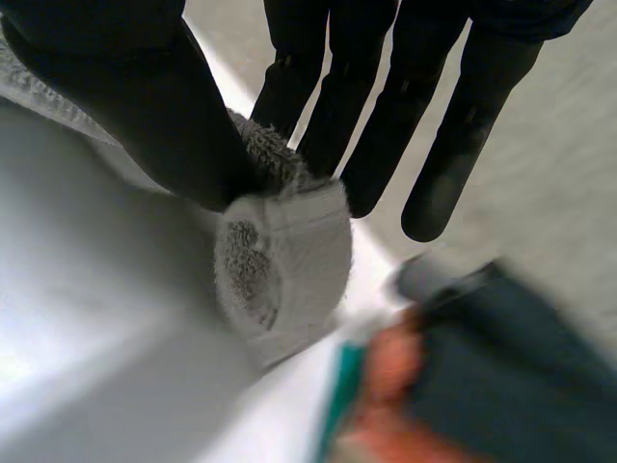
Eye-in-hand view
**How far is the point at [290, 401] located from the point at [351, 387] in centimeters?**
6.6

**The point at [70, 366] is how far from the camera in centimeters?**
21.2

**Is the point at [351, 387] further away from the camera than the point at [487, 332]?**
yes

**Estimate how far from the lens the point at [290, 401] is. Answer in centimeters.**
29.8

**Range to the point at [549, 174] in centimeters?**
53.3

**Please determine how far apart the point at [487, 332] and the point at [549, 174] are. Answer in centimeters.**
41.4

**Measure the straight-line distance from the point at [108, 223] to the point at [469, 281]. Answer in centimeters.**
27.0

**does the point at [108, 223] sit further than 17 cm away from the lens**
yes

